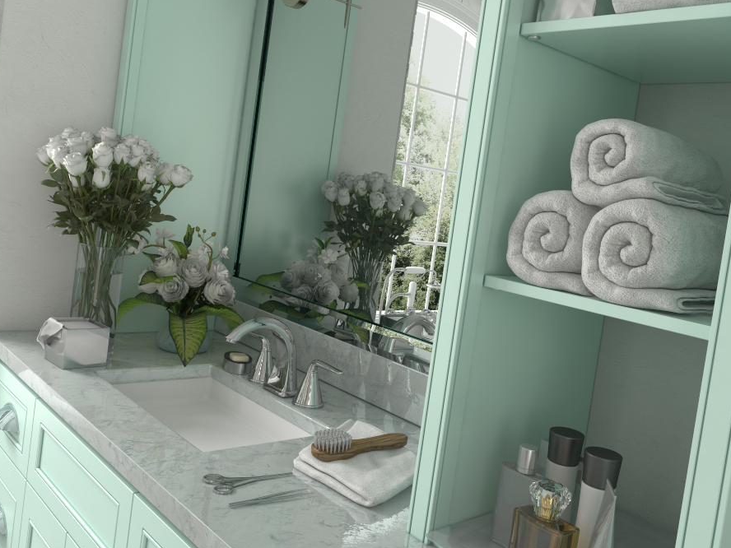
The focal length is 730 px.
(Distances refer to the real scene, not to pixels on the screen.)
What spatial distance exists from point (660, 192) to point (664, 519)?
69cm

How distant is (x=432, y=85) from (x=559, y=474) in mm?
1046

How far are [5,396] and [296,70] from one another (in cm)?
128

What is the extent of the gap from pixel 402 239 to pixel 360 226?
0.18m

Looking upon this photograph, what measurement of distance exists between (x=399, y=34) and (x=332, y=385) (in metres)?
1.00

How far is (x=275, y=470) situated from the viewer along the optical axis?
4.77 feet

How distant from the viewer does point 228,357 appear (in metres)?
2.15

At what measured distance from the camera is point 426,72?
1.87 meters

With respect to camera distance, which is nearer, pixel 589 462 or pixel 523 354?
pixel 589 462

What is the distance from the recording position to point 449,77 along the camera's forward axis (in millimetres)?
1809

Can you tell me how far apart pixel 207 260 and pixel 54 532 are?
909 millimetres

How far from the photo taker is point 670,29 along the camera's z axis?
39.5 inches

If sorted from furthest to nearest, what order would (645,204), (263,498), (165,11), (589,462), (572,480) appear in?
1. (165,11)
2. (263,498)
3. (572,480)
4. (589,462)
5. (645,204)

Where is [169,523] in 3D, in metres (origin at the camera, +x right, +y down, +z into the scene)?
(-0.34, 0.44, 1.32)

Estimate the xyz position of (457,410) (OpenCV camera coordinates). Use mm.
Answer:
(152, 224, 1214)

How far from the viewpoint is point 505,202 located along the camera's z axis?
3.97 feet

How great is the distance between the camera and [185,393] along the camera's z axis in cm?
214

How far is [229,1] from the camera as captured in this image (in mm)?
2425

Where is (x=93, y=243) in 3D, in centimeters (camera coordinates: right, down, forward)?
(-76, -9, 207)

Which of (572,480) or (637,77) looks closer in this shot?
(572,480)

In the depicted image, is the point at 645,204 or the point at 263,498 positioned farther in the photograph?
the point at 263,498

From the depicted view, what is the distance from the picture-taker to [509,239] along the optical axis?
116cm

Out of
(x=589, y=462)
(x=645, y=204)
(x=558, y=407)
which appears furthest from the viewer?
(x=558, y=407)
